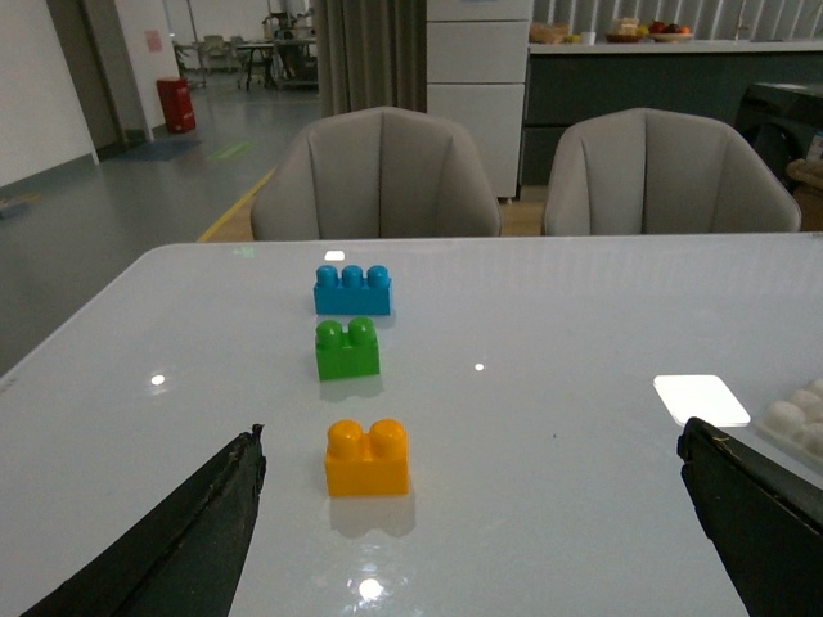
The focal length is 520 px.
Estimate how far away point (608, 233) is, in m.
1.056
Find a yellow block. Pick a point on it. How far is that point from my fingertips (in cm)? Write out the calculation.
Where the fingertips would meet: pixel (457, 424), depth ≈ 10.2 cm
Yellow block: pixel (367, 456), depth ≈ 38.3 cm
Forward = object depth - fingertip depth = 38.3 - 10.2 = 28.1 cm
Right of the fingertips ≈ -4.2 cm
Down from the fingertips ≈ 8.4 cm
Total distance = √(forward² + right² + down²) = √(28.1² + (-4.2)² + 8.4²) = 29.6 cm
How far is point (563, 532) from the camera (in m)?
0.374
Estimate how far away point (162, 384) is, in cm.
54.1
